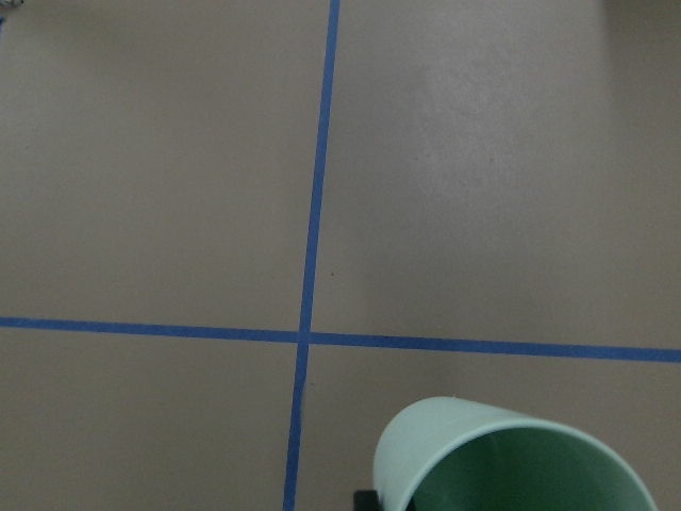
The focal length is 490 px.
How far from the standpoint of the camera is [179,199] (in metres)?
0.479

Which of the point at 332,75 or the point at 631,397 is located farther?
the point at 332,75

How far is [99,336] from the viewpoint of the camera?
1.504ft

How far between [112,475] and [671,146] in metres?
0.554

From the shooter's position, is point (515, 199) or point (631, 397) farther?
point (515, 199)

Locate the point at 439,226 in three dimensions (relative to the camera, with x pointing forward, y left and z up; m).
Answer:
(0.428, -0.087, 0.024)

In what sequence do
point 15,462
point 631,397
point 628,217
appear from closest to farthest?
point 631,397
point 628,217
point 15,462

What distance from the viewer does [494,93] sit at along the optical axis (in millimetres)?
449

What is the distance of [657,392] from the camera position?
370 mm

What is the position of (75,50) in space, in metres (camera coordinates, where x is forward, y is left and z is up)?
(0.545, 0.296, 0.226)

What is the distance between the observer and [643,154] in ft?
1.356

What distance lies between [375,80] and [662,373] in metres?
0.349

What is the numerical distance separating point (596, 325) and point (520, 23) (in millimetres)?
285

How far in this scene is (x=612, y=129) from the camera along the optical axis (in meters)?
0.423

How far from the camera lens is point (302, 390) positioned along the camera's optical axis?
1.363 ft

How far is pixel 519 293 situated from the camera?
0.404 m

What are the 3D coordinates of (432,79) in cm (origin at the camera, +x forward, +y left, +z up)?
(46.3, -8.7, 16.5)

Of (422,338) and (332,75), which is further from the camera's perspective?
(332,75)

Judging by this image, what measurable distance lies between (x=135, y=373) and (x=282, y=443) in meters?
0.150

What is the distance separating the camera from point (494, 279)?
41.0 centimetres

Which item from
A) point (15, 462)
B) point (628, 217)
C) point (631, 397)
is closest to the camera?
point (631, 397)

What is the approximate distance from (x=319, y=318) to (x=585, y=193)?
25.0 cm

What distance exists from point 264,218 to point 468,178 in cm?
18.9
